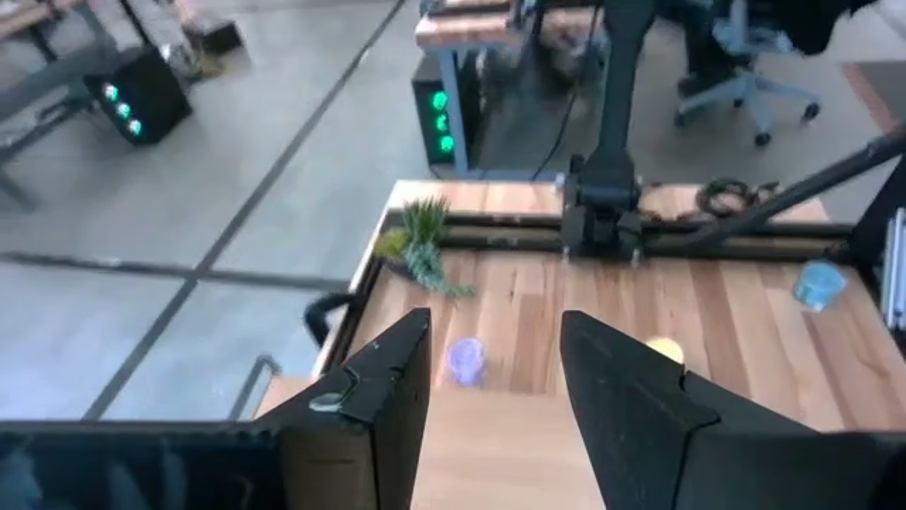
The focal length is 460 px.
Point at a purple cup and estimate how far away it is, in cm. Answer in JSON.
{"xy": [465, 360], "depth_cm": 60.9}
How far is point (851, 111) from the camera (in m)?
2.337
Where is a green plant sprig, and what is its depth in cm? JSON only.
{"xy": [422, 242], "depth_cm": 70.9}
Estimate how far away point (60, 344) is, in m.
1.983
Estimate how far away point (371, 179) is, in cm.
255.4
